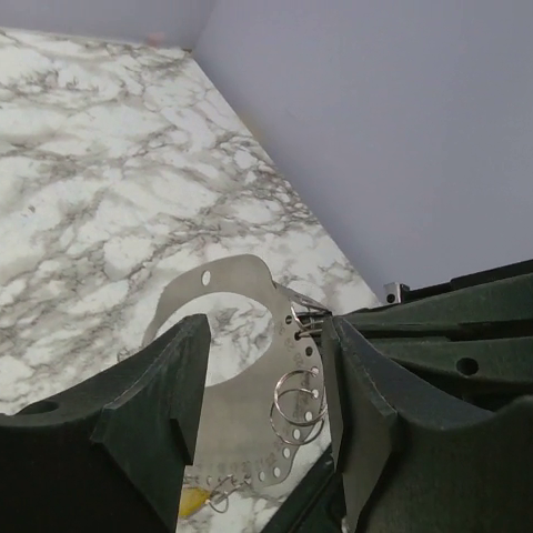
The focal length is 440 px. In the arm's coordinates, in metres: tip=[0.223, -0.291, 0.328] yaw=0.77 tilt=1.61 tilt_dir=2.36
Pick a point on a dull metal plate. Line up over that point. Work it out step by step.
Dull metal plate: at (240, 446)
Going straight down, the gripper lands at: (54, 516)
Error right in the image ≈ 0.028 m
Error up in the image ≈ -0.016 m (as if seen from straight overhead; perspective puts the point's pixel above the landing spot)
Image right, in the arm's axes = (cos(yaw), sin(yaw)) = (cos(0.77), sin(0.77)) = (0.718, 0.696)
Image up, in the arm's axes = (-sin(yaw), cos(yaw)) = (-0.696, 0.718)
Move = error right * image right + error up * image up = 0.028 * (0.718, 0.696) + (-0.016) * (-0.696, 0.718) = (0.031, 0.008) m
Goal = tip + move = (0.223, -0.291) + (0.031, 0.008) = (0.254, -0.283) m
Distance to move = sqrt(0.031^2 + 0.008^2) = 0.032 m
Lined up before the move (within 0.02 m)? 0.032 >= 0.02, so no
